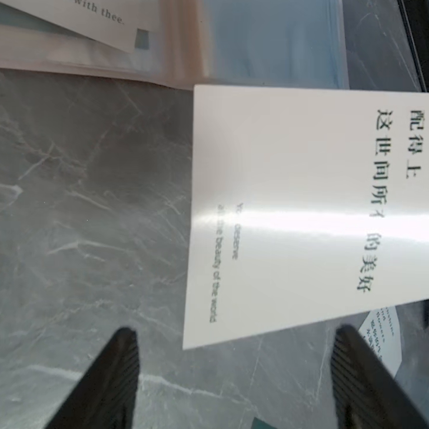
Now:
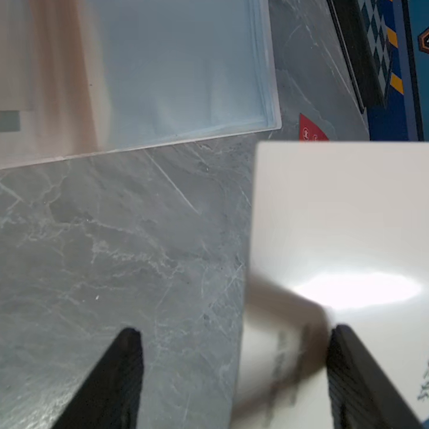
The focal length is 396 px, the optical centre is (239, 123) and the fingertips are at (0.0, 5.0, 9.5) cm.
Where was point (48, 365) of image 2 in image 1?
[156, 258]
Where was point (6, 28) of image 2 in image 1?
out of view
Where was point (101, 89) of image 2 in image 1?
[207, 28]
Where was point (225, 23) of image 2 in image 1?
out of view
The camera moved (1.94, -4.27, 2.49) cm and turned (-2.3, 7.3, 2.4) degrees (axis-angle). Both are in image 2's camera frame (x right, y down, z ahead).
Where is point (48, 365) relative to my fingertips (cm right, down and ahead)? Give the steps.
In image 1: (156, 258)
Lens distortion: small
Without the rotation = (156, 258) rotated by (2.3, -7.3, -2.4) degrees = (109, 249)
Shift in y = 249 - 365 = -116 px
Pixels from centre = 249 - 123 = 126 px
Depth = (focal length * move down - pixels from centre * move ahead) / shift = (396 * (-4.27) - 126 * 2.49) / (-116) = (-1690.92 - 313.74) / (-116) = -2004.66 / (-116) = 17.3 cm
Right of the camera ~ -8.3 cm
Down from the camera ~ 10.0 cm
Offset = (right, down, depth) - fingertips = (-8.3, 10.0, 17.3) - (0.0, 5.0, 9.5) = (-8.3, 5.0, 7.8) cm
Would closing now pinch that exact spot? no
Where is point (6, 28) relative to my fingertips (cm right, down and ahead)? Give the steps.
In image 1: out of view, so can't triangulate
Depth by eye ~ 15.9 cm
Right of the camera ~ -9.4 cm
Down from the camera ~ -3.6 cm
Offset = (right, down, depth) - fingertips = (-9.4, -3.6, 15.9) - (0.0, 5.0, 9.5) = (-9.4, -8.6, 6.4) cm
Would closing now pinch that exact spot? no
